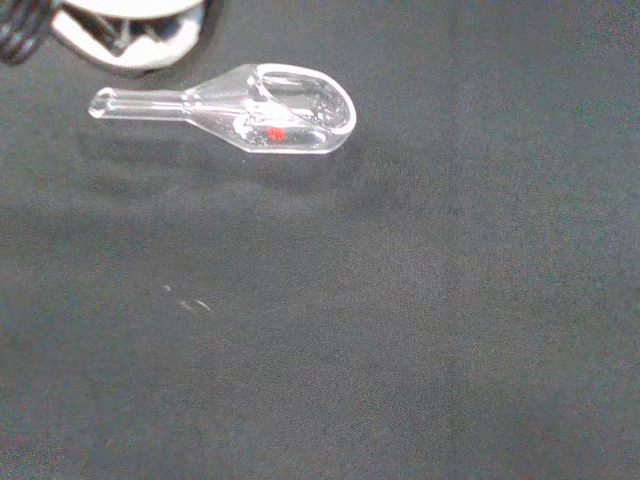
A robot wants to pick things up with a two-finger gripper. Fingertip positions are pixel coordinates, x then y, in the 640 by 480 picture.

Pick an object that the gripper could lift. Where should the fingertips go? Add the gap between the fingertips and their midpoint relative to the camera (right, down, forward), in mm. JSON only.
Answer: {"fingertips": [[251, 61], [277, 188]], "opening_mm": 69, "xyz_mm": [-26, -52, 265]}

